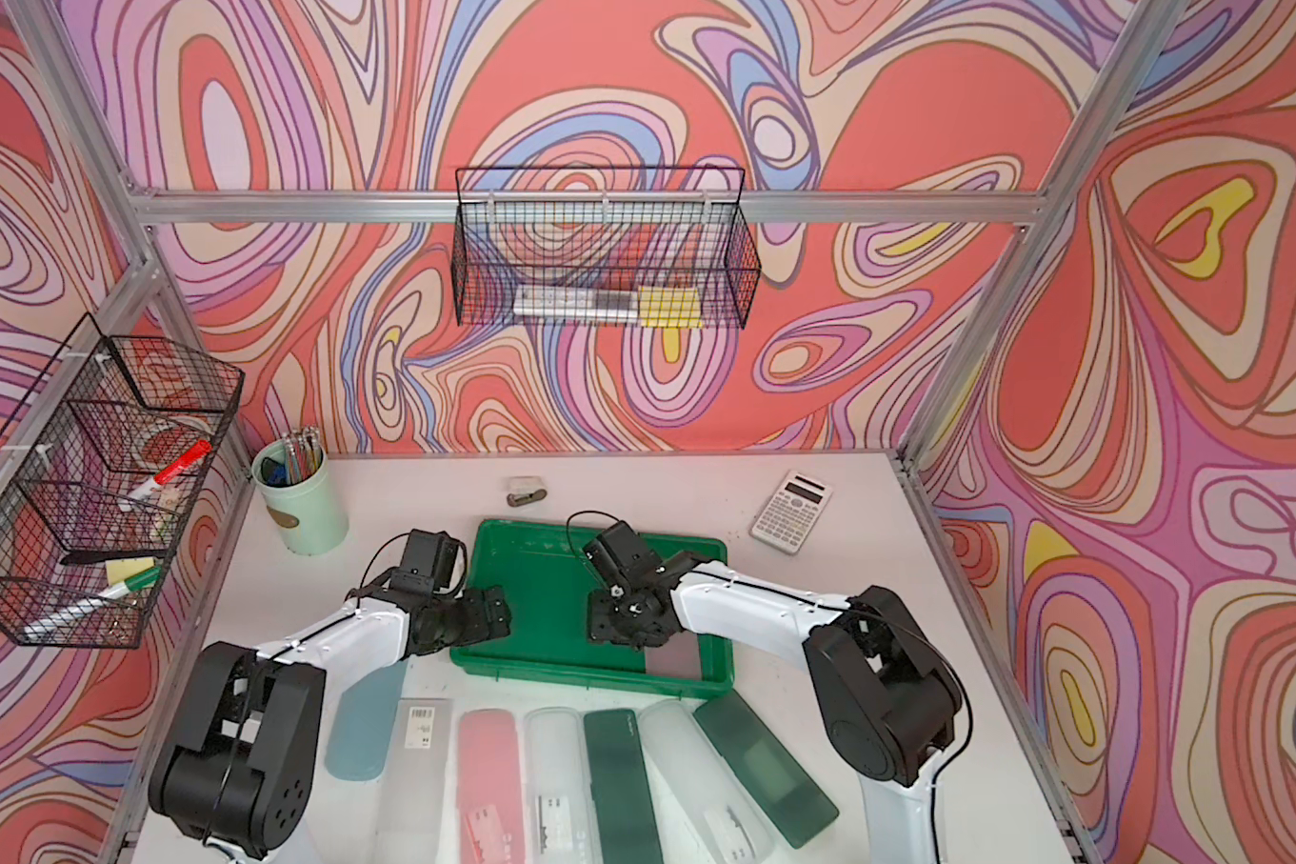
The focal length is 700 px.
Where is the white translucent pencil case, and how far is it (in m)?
(562, 848), 0.811 m
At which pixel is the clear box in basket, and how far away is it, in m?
(614, 304), 0.834 m
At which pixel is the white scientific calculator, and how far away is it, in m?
(794, 506), 1.141 m
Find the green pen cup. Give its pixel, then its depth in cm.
(295, 482), 100.4 cm
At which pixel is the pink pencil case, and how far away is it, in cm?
(491, 741), 90.6 cm
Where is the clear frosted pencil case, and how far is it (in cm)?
(408, 835), 83.5 cm
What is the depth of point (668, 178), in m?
0.919
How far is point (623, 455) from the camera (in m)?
1.270
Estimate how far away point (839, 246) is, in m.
0.985
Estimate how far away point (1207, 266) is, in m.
0.706
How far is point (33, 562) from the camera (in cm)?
71.4
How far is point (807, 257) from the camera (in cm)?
100.1
